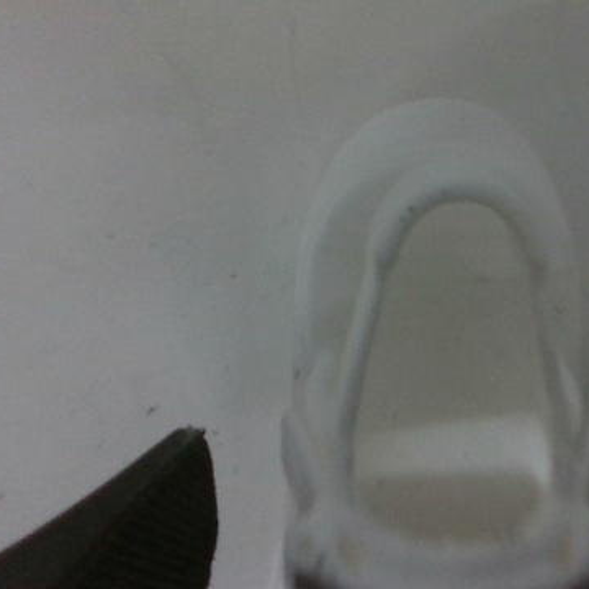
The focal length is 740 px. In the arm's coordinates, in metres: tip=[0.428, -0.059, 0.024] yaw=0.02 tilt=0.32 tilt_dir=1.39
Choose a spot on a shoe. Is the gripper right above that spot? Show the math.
Shoe: at (439, 342)
Spot straight below the gripper: (419, 457)
Gap right in the picture ≈ 0.003 m
Gap up in the picture ≈ 0.023 m
Picture right, in the arm's axes = (cos(yaw), sin(yaw)) = (cos(0.02), sin(0.02)) = (1.000, 0.020)
Picture up, in the arm's axes = (-sin(yaw), cos(yaw)) = (-0.020, 1.000)
Move = gap right · picture right + gap up · picture up = 0.003 · (1.000, 0.020) + 0.023 · (-0.020, 1.000) = (0.003, 0.023) m
Goal = tip + move = (0.428, -0.059) + (0.003, 0.023) = (0.431, -0.036) m
Distance to move = √(0.003² + 0.023²) = 0.023 m
Lined up (within 0.02 m)? 0.023 ≥ 0.02, so no
